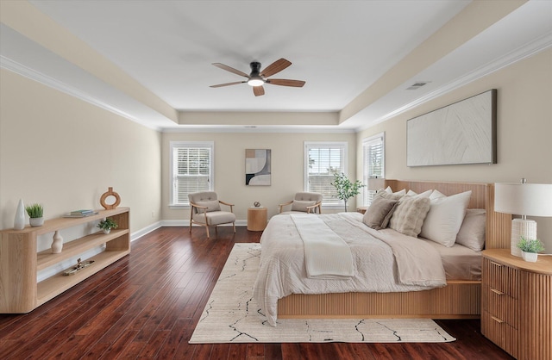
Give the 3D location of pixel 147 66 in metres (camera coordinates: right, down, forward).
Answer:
(-1.78, -1.56, 3.64)

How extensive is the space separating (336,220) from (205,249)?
2.44 m

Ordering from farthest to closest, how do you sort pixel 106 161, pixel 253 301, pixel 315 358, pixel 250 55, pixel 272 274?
pixel 106 161 > pixel 250 55 > pixel 253 301 > pixel 272 274 > pixel 315 358

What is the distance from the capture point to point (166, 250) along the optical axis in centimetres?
472

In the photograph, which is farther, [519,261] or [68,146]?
[68,146]

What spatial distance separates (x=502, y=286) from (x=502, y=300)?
0.11m

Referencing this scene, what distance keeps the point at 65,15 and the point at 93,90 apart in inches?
55.3

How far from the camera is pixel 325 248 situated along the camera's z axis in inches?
96.9

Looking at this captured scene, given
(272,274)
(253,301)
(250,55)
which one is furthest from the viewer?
(250,55)

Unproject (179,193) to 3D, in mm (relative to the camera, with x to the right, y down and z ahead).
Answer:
(-2531, 352, 6945)

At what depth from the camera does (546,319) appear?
5.91ft

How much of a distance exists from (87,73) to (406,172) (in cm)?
478

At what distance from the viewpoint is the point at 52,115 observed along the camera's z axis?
11.1 ft

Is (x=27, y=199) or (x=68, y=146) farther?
(x=68, y=146)

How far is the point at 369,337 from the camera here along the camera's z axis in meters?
2.22

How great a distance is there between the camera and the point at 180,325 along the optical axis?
2377mm

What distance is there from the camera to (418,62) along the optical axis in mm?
3020

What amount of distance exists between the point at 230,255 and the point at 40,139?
2.99m

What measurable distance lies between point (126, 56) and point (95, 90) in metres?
0.77

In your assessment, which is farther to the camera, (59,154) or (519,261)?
(59,154)

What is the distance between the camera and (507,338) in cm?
200

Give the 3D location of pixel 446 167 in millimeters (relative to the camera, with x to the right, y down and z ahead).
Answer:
(2270, -167, 3518)

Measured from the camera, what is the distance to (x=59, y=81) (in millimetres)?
3363
